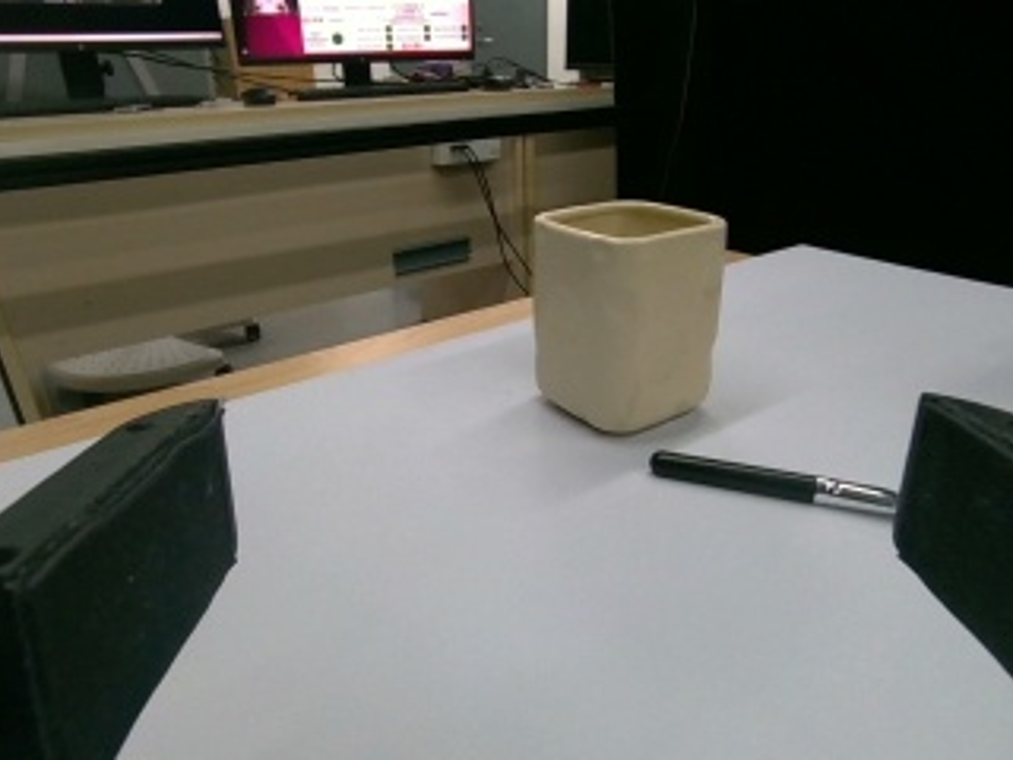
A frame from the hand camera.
[request] Looking at the picture, what's the actual width of the cup?
[reply] The width of the cup is 9.6 cm.
[request] Estimate the camera's range to the brush.
[reply] Seen from the camera, the brush lies at a depth of 31.1 cm.
[request] Along the viewing direction, how far away is the cup?
[reply] The distance between the lens and the cup is 33.1 cm.
